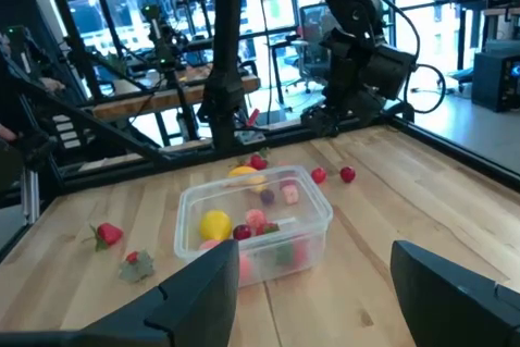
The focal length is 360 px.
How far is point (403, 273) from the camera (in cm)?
9.8
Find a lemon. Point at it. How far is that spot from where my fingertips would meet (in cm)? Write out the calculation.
Where the fingertips would meet: pixel (325, 257), depth ≈ 10.9 cm
Lemon: pixel (214, 226), depth ≈ 43.8 cm
Ahead = object depth − fingertip depth = 43.8 − 10.9 = 32.9 cm
Right of the fingertips ≈ -10.5 cm
Down from the fingertips ≈ 1.9 cm
Total distance = √(ahead² + right² + down²) = √(32.9² + (-10.5)² + 1.9²) = 34.6 cm
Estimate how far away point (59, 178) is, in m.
0.72
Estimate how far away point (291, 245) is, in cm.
36.2
